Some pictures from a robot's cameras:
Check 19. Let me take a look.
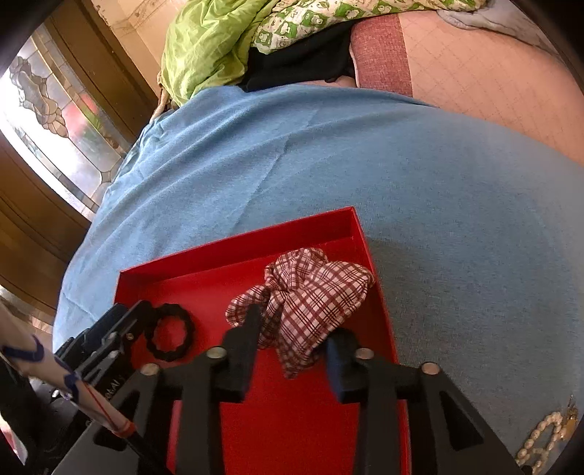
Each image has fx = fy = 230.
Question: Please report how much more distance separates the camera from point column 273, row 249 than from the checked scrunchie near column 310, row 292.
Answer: by 0.071m

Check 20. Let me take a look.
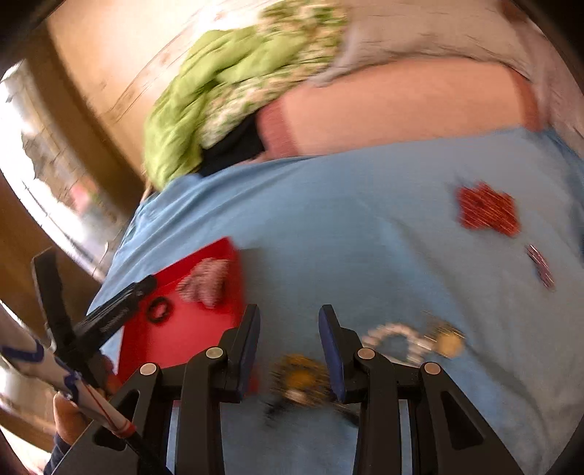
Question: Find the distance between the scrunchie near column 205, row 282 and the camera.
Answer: The camera is 0.295m from the scrunchie near column 205, row 282.

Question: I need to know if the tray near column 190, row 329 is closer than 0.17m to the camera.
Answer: nope

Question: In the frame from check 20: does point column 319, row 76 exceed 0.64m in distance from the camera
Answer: nope

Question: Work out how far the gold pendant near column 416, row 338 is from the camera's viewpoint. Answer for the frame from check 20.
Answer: 0.172m.

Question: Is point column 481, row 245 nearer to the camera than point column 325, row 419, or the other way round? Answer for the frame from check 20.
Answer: The closer one is point column 325, row 419.

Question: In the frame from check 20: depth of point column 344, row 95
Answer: It's about 0.408m away.

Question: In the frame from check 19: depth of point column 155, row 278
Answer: The depth is 0.203m.

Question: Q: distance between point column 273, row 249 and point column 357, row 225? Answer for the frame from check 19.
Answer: About 0.071m apart.

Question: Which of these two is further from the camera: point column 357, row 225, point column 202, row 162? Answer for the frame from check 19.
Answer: Point column 202, row 162 is farther.

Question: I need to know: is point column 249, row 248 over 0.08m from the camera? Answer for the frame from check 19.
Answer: yep

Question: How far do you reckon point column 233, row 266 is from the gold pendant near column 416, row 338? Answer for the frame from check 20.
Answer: Just about 0.246m.

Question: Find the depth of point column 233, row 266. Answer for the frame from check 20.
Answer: Looks like 0.307m.

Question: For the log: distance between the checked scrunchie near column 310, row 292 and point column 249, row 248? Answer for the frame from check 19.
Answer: roughly 0.083m

